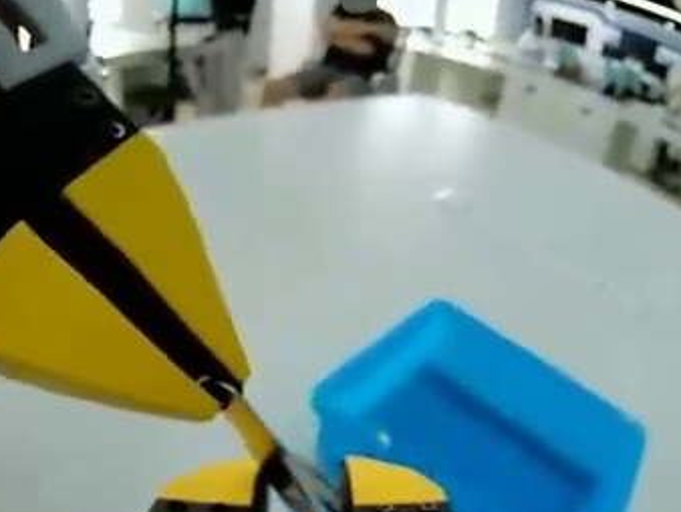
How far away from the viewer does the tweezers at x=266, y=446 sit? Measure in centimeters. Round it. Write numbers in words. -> nine centimetres
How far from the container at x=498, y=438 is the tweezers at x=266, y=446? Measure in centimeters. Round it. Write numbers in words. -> twenty-two centimetres
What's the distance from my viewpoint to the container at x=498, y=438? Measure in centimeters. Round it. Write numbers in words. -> twenty-five centimetres
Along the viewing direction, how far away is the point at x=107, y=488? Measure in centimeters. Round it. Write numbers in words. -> eighteen centimetres
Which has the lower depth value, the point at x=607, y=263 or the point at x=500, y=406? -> the point at x=500, y=406
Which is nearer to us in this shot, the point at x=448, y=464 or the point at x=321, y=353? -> the point at x=448, y=464
